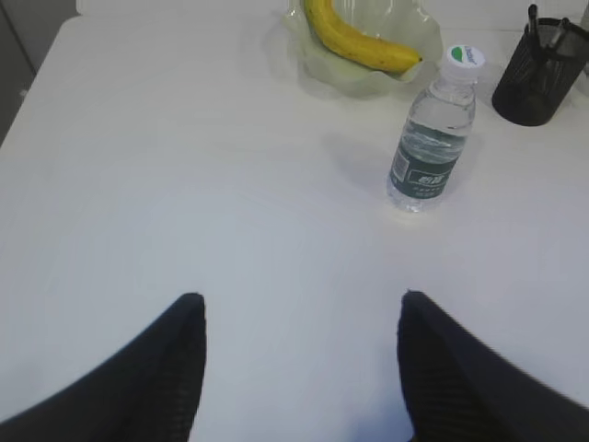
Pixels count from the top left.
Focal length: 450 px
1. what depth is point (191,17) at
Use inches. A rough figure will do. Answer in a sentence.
Point (191,17) lies at roughly 26 in from the camera.
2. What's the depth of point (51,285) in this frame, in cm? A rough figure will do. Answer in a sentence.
The z-distance from the camera to point (51,285) is 41 cm.
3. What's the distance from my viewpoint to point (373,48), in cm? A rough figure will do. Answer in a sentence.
The camera is separated from point (373,48) by 60 cm.
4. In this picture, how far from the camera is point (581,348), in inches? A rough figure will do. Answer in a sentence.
The estimated depth of point (581,348) from the camera is 16 in.
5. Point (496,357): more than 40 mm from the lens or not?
Yes
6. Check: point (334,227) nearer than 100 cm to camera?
Yes
